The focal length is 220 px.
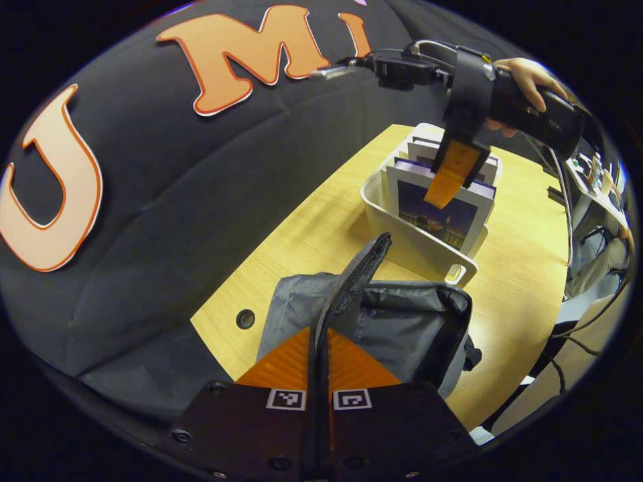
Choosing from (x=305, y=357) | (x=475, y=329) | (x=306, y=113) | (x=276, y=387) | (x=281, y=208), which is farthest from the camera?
(x=281, y=208)

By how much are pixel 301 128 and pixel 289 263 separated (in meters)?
0.378

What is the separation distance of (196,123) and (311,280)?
1.326 ft

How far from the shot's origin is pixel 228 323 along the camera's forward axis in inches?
17.52

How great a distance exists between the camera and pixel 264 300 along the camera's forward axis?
18.30 inches

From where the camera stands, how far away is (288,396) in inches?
2.42

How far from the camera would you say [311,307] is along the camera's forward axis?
397 millimetres

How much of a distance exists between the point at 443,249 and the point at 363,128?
0.589 m

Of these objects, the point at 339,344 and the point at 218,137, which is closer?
the point at 339,344

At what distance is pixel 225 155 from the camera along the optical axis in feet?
1.107

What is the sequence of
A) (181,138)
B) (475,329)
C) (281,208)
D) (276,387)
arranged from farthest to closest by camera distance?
(281,208), (475,329), (181,138), (276,387)

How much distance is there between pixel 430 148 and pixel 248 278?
0.514m

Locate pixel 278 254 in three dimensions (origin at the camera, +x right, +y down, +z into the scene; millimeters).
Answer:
(-108, 40, 536)

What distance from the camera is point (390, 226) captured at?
346 millimetres

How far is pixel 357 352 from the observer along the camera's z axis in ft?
0.357

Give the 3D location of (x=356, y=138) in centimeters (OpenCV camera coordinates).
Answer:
(12.8, -40.9, 67.1)

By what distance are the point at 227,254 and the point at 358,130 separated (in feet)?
1.998

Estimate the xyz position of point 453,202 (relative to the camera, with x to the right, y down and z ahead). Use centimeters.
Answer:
(18.7, -6.2, 25.8)

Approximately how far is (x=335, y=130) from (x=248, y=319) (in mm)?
628

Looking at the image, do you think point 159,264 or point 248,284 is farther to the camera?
point 248,284

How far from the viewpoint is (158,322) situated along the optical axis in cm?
36.5

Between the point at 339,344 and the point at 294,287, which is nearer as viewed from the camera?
the point at 339,344

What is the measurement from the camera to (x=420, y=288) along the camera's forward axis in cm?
32.7
